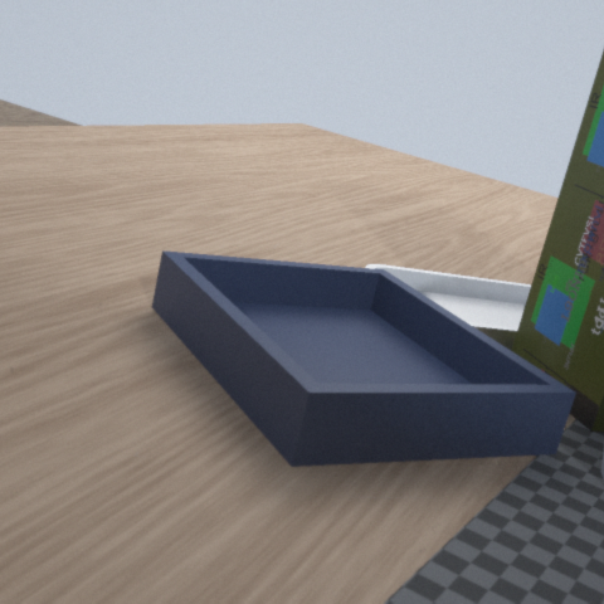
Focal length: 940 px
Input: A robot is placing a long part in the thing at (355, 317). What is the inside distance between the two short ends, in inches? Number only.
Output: 4.5
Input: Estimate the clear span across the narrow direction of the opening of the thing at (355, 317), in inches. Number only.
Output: 3.7
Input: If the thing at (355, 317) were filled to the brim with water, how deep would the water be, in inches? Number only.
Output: 0.7
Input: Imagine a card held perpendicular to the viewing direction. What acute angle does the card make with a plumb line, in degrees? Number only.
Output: 17
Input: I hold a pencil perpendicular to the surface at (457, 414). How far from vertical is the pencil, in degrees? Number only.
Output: 90
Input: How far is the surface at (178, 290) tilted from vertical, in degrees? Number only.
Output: 0
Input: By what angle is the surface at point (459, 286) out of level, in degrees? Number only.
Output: 90
